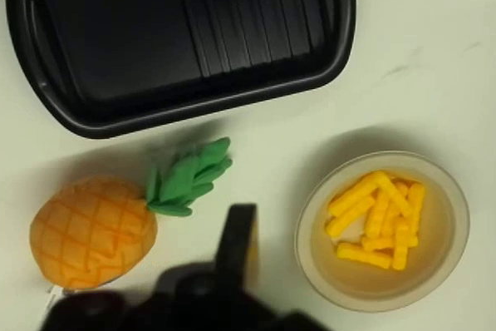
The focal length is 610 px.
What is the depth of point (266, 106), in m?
0.520
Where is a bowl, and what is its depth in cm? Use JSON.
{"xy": [365, 288], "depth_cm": 58.0}
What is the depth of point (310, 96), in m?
0.522
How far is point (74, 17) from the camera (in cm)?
46.2
